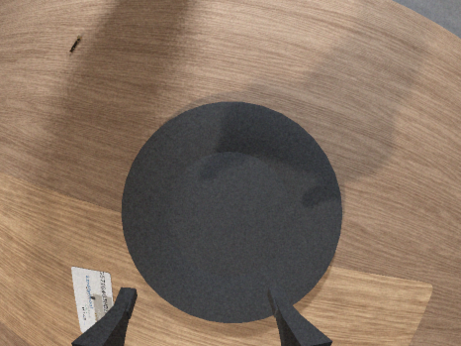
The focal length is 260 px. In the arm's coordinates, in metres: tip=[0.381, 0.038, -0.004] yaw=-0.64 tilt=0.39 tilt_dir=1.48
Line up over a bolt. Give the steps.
Bolt: at (75, 43)
Where the gripper would land: (220, 261)
Error right in the image ≈ -0.170 m
Error up in the image ≈ 0.242 m
Image right, in the arm's axes = (cos(yaw), sin(yaw)) = (cos(-0.64), sin(-0.64)) = (0.802, -0.597)
Image up, in the arm's axes = (-sin(yaw), cos(yaw)) = (0.597, 0.802)
Move = error right · image right + error up · image up = -0.170 · (0.802, -0.597) + 0.242 · (0.597, 0.802) = (0.008, 0.296) m
Goal = tip + move = (0.381, 0.038) + (0.008, 0.296) = (0.389, 0.334) m
Distance to move = √(0.008² + 0.296²) = 0.296 m
Lined up before the move (within 0.02 m)? 0.296 ≥ 0.02, so no
